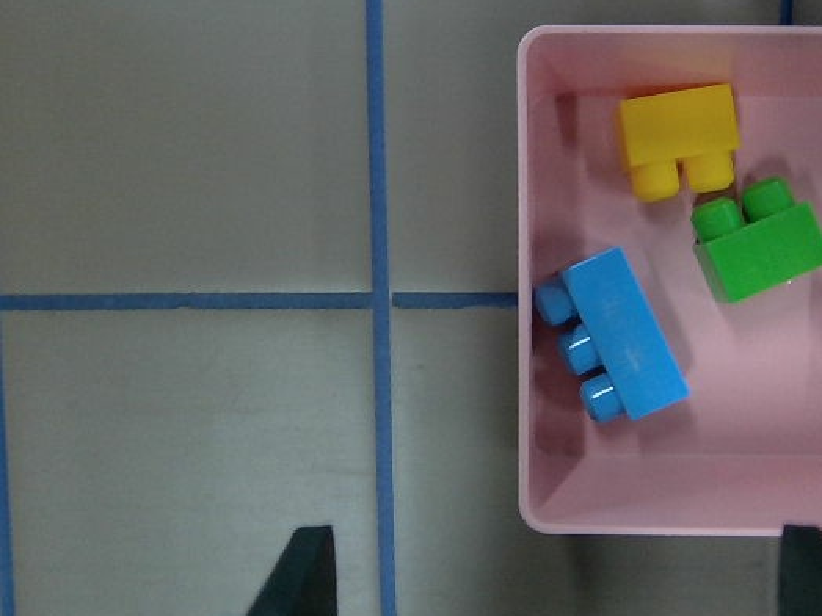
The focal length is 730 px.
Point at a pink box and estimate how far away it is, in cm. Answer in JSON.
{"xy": [785, 397], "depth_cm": 44.5}
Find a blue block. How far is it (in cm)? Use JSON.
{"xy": [620, 336], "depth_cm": 41.0}
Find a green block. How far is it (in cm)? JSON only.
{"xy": [764, 248], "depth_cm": 40.7}
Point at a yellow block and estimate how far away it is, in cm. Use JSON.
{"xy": [678, 134], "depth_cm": 40.5}
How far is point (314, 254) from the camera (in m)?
0.443
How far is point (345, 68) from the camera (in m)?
0.439
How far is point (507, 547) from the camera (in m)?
0.451
